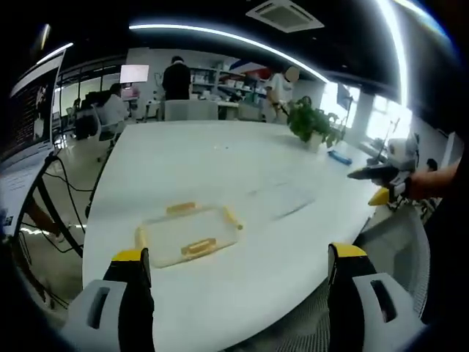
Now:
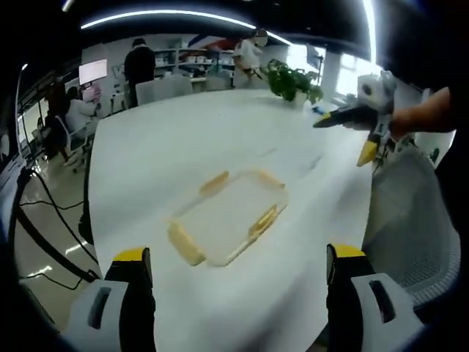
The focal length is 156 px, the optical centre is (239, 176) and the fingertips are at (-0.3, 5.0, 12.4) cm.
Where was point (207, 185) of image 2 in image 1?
[173, 208]
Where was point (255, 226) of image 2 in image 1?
[187, 249]
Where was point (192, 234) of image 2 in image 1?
[148, 240]
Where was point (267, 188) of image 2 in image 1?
[227, 224]
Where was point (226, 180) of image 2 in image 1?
[193, 209]
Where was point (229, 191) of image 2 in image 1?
[194, 217]
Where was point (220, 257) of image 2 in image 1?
[158, 261]
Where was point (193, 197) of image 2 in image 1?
[162, 215]
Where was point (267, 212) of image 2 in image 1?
[201, 241]
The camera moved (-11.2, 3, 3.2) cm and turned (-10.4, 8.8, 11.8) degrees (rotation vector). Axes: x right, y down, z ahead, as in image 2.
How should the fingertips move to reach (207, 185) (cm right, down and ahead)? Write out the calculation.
Same point in image 1: (173, 208)
Lens distortion: too large to triangulate
Estimated depth: about 23.6 cm
Right of the camera: about -4.9 cm
Down from the camera: about 1.5 cm
Offset = (right, down, depth) - fingertips = (-4.9, 1.5, 23.6) - (-0.3, 5.0, 12.4) = (-4.6, -3.5, 11.2) cm
Between the fingers? no
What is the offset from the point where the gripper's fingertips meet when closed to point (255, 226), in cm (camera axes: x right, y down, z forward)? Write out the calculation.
Same point in image 1: (187, 249)
Lens distortion: too large to triangulate
Estimated depth: about 18.4 cm
Right of the camera: about 2.0 cm
Down from the camera: about 6.2 cm
Offset = (right, down, depth) - fingertips = (2.0, 6.2, 18.4) - (-0.3, 5.0, 12.4) = (2.3, 1.2, 6.0) cm
Between the fingers? no
